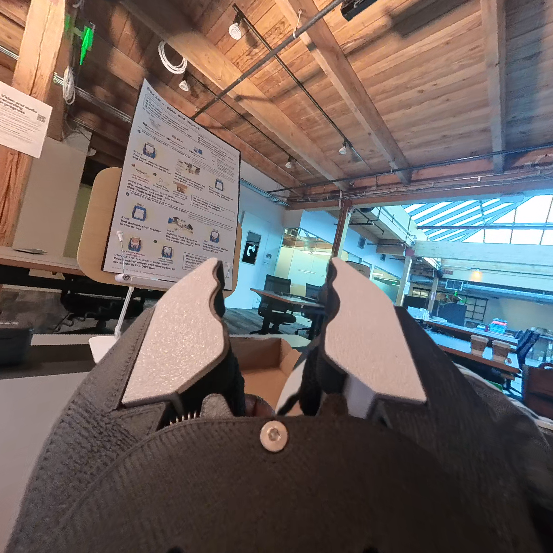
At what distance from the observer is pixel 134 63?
322.7 centimetres

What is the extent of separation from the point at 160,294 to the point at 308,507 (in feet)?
6.196

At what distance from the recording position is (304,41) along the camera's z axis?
2160mm

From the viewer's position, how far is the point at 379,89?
109.73 inches

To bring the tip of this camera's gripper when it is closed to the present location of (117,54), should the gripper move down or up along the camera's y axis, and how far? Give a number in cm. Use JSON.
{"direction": "up", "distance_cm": 296.2}

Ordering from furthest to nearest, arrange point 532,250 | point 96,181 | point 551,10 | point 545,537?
point 532,250, point 551,10, point 96,181, point 545,537

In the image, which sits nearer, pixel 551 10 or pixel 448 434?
pixel 448 434

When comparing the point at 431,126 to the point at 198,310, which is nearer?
the point at 198,310

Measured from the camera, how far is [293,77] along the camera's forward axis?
9.247 ft

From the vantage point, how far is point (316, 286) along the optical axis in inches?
184.06

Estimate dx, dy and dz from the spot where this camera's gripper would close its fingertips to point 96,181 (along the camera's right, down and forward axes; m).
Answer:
(-0.341, -0.170, 0.297)

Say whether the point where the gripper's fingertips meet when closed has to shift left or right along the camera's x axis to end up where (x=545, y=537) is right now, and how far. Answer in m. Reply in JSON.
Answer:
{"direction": "right", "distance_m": 0.227}

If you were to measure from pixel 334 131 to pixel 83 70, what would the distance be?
155.86 inches

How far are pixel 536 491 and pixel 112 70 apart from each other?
16.192ft

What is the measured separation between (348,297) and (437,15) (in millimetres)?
3214

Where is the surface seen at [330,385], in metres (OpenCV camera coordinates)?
(0.017, 0.034, 0.073)

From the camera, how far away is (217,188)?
0.631m

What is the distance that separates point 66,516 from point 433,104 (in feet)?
13.160

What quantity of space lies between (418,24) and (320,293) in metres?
2.635

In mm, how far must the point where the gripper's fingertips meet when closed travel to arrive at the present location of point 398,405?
100

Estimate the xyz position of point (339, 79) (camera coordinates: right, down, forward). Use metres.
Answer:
(0.675, -2.117, 2.487)

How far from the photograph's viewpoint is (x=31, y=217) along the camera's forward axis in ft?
15.518

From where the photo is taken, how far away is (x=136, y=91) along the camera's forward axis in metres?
3.813

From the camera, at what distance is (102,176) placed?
0.448 metres

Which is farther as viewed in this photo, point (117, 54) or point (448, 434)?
point (117, 54)

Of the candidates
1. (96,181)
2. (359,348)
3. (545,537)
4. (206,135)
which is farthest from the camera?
(206,135)

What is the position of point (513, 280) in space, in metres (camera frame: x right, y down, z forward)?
(5.091, 0.096, 4.974)
